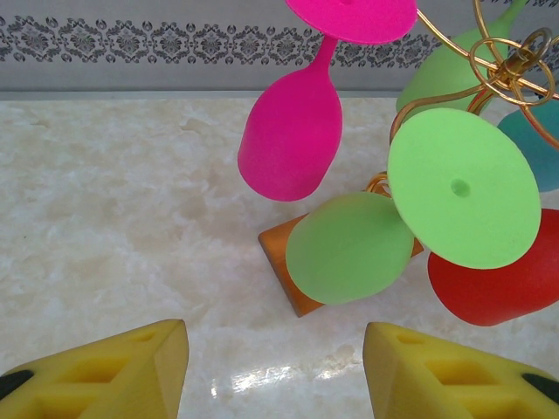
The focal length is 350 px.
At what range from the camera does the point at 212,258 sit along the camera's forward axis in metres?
0.45

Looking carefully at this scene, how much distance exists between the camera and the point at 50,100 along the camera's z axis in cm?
51.1

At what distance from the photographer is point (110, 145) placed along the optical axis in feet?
1.64

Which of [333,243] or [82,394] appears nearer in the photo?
[82,394]

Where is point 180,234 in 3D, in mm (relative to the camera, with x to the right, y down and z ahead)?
(-125, 29, 460)

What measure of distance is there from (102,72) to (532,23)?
736 millimetres

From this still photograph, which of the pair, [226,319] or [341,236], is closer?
[341,236]

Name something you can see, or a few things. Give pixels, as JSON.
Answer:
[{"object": "green glass", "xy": [349, 249]}]

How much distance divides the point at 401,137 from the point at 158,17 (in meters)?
0.46

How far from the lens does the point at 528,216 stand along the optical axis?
0.485 feet

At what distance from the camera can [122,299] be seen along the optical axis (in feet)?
1.35

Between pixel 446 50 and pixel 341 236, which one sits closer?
pixel 341 236

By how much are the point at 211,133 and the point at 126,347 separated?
1.623 ft

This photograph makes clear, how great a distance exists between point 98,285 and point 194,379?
6.32 inches

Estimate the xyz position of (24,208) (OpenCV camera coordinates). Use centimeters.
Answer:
(-32.0, -0.5, 43.7)

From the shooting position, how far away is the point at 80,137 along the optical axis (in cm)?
49.5

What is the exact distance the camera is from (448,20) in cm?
56.4

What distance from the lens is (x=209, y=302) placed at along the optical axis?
43.0cm
